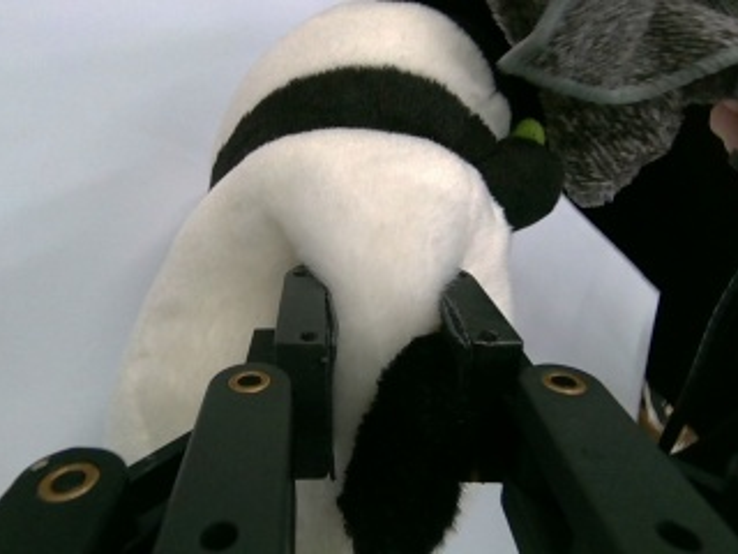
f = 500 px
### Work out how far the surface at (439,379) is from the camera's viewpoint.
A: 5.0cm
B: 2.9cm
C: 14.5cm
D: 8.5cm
D

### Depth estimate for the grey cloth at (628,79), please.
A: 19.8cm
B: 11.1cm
A

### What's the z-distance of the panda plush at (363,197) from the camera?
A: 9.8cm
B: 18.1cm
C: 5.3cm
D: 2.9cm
A

